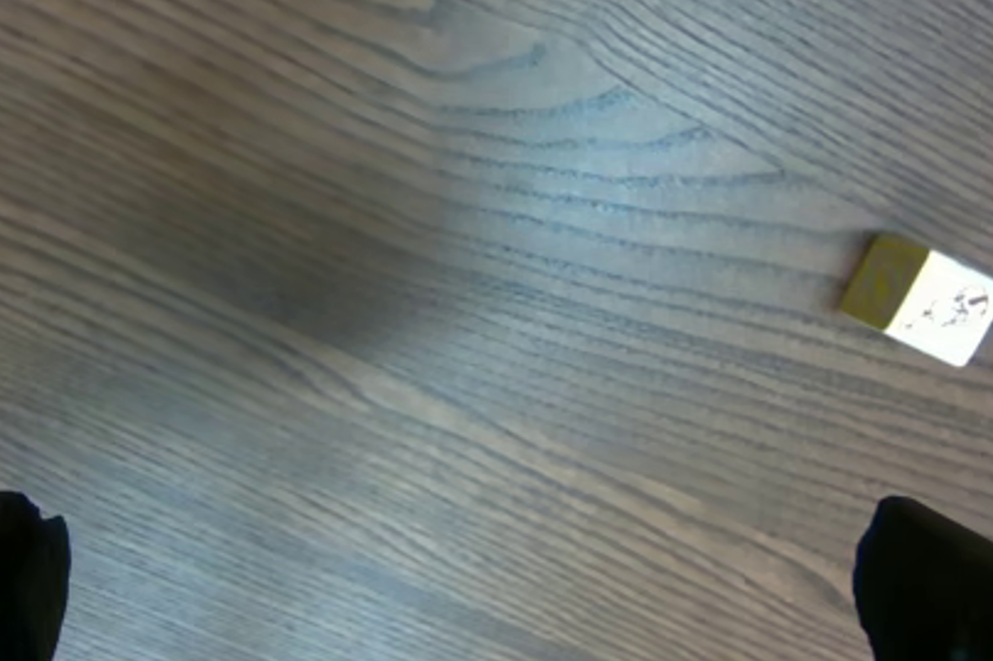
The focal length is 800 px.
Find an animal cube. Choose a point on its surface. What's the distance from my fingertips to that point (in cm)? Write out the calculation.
Where the fingertips would meet: pixel (424, 542), depth ~ 9.5 cm
Animal cube: pixel (918, 296), depth ~ 25.1 cm
Ahead = object depth - fingertip depth = 25.1 - 9.5 = 15.6 cm
Right of the fingertips ~ 15.5 cm
Down from the fingertips ~ -2.2 cm
Straight-line distance = sqrt(ahead**2 + right**2 + down**2) = sqrt(15.6**2 + 15.5**2 + (-2.2)**2) = 22.1 cm
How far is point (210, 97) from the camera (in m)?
0.26
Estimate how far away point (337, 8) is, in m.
0.26
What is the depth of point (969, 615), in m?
0.07
